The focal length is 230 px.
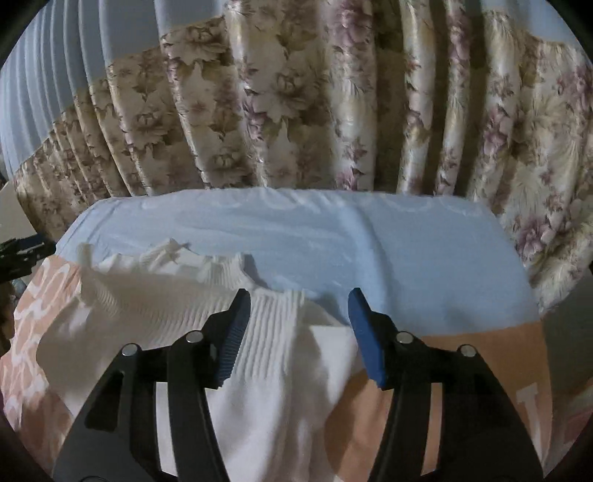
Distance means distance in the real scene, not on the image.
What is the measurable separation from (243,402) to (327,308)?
4.74 inches

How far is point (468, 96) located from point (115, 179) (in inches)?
43.95

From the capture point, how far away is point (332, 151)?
0.53m

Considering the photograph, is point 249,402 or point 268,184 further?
point 268,184

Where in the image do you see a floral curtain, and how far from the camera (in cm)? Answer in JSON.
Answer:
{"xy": [297, 111], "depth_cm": 48.6}

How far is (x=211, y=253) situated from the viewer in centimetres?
29.7

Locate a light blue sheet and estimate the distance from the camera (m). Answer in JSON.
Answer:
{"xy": [334, 237], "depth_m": 0.288}

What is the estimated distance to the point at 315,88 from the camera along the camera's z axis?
1.495 feet

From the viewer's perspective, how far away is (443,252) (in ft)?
0.80

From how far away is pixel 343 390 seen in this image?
0.14 m

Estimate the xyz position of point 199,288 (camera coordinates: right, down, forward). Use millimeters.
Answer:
(-109, 57, 236)

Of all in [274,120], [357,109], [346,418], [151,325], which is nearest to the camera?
[346,418]

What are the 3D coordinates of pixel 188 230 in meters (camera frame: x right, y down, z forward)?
(-0.176, -0.012, 0.344)

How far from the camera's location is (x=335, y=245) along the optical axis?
278mm

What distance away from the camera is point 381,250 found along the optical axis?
0.846 feet

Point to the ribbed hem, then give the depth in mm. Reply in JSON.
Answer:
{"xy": [274, 326], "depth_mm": 193}

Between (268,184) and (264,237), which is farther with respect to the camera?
(268,184)

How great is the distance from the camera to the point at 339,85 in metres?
0.38

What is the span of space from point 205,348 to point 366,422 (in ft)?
0.50

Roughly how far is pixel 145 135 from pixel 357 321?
74.4 centimetres
